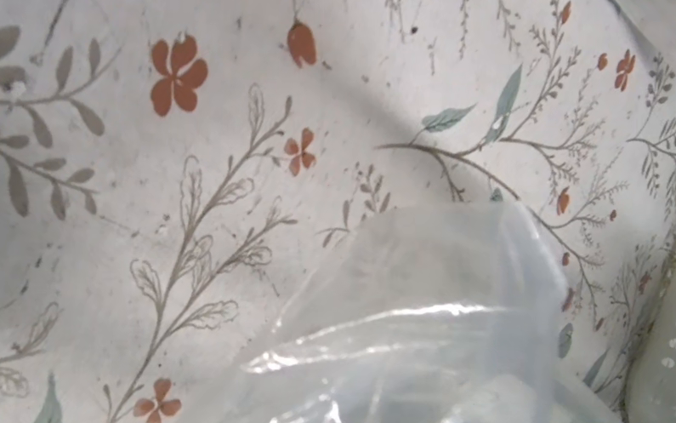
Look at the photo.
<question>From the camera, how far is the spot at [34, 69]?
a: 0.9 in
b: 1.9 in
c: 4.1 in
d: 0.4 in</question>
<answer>c</answer>
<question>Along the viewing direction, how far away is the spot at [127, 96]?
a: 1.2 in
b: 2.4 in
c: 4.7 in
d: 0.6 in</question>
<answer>c</answer>
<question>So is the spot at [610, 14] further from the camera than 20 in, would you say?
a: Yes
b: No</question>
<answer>b</answer>
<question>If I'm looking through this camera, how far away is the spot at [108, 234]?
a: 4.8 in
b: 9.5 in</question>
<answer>a</answer>
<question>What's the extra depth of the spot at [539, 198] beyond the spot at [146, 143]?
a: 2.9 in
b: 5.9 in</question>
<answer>b</answer>
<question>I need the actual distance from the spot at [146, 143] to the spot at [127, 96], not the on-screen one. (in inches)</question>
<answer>0.4 in</answer>
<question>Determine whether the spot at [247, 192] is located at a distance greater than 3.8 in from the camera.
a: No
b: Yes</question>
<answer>b</answer>
